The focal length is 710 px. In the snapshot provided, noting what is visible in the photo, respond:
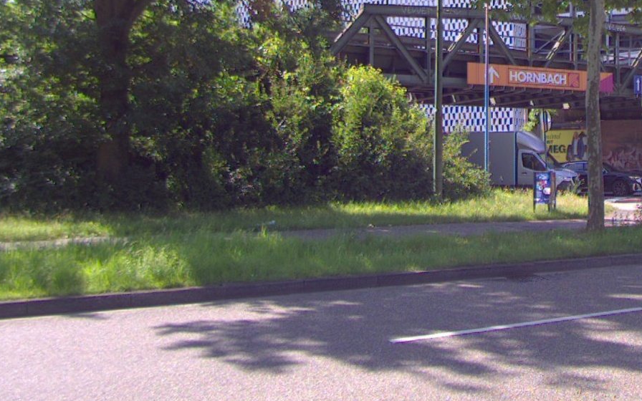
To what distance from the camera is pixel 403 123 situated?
26.3 meters

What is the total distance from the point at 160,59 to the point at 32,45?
3229 mm

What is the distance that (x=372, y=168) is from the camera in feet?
73.0

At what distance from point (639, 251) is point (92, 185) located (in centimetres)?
1476

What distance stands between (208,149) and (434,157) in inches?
260

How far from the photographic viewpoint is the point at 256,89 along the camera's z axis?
2397 cm

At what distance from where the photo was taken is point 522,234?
12483mm

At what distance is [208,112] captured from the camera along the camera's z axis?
69.5ft

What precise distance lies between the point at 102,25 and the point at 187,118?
12.1 feet

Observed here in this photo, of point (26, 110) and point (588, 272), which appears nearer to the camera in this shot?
point (588, 272)

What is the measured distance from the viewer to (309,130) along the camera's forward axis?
23363mm

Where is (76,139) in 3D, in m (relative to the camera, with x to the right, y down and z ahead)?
(-6.72, -1.71, 21.56)

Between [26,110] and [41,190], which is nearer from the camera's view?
[26,110]

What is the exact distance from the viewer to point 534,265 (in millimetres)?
10305

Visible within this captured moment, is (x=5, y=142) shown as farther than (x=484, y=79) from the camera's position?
No

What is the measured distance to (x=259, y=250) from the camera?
10946 mm

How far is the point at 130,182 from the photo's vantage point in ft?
67.0

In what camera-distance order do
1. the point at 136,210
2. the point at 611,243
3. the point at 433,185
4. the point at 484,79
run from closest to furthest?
the point at 611,243
the point at 136,210
the point at 433,185
the point at 484,79

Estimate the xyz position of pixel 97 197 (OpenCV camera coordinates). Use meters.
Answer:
(-5.63, -0.13, 19.84)

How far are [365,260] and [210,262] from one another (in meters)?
2.17

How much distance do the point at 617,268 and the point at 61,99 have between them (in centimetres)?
1475

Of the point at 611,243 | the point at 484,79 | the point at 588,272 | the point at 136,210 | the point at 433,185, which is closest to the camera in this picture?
the point at 588,272

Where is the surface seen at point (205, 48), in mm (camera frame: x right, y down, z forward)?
(-2912, -3833, 19119)
